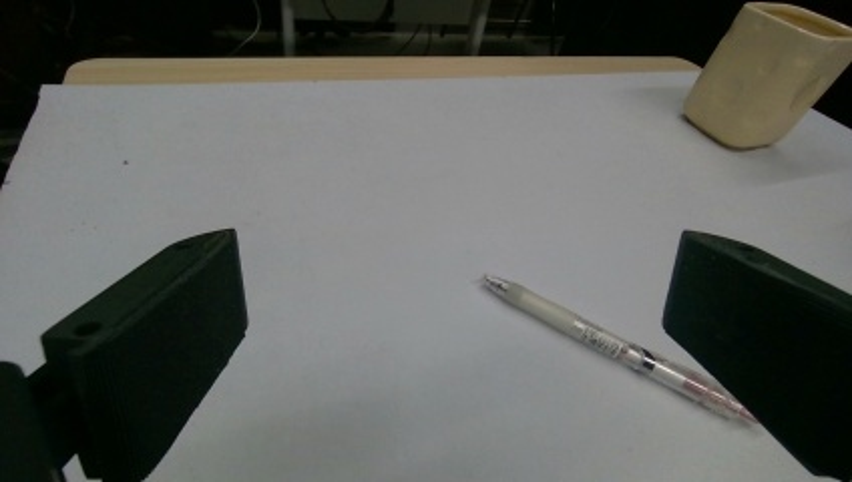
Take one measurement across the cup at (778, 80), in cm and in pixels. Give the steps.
Physical span ≈ 10.3 cm
Opposite edges: (719, 43), (812, 102)
Span in pixels = √((812 - 719)² + (102 - 43)²) = 110 px
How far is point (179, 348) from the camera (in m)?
0.07
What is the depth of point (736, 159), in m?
0.41
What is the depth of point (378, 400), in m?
0.19
